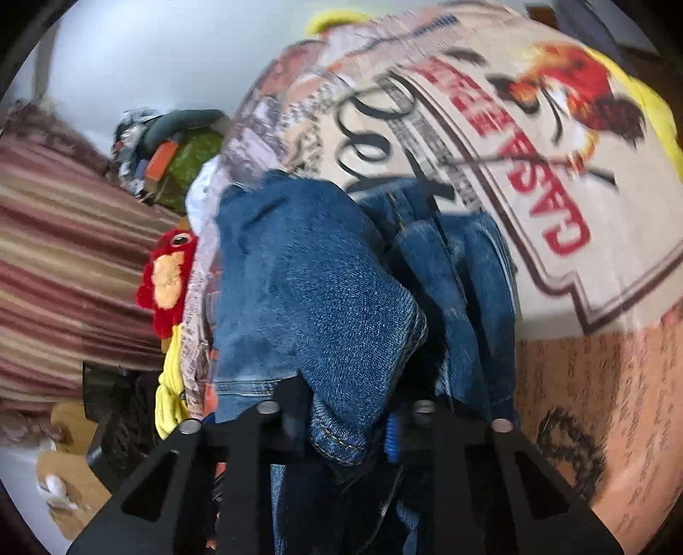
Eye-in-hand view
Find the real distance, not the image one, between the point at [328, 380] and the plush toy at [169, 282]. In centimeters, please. About 65.7 centimeters, straight-line.
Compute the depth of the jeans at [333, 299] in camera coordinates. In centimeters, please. Maybe 9.3 centimeters.
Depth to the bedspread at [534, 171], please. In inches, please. About 5.3 inches.
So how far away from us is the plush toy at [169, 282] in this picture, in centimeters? About 56.8 centimeters from the camera.
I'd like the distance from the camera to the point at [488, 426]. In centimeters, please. I'd estimate 6.5 centimeters.
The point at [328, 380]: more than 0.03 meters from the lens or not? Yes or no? Yes
